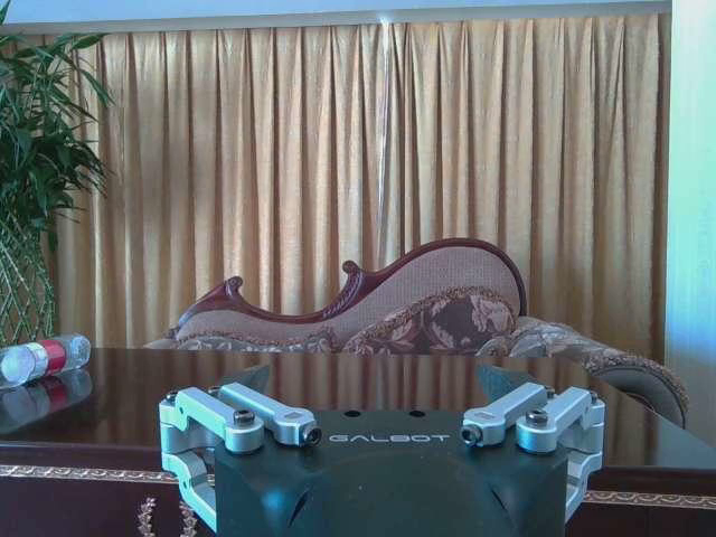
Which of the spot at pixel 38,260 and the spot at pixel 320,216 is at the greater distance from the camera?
The spot at pixel 320,216.
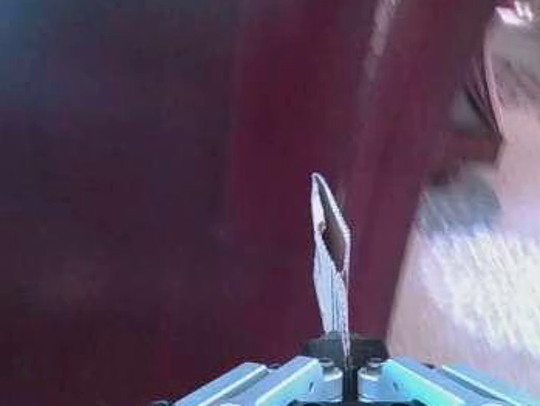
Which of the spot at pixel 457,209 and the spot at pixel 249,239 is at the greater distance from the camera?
The spot at pixel 457,209.
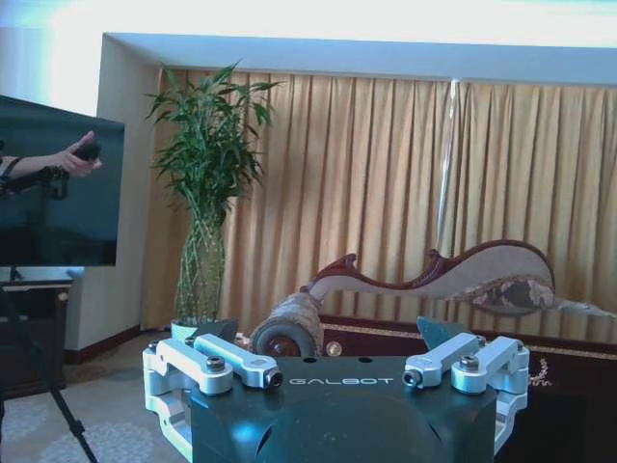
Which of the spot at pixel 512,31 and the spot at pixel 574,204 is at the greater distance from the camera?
The spot at pixel 574,204.
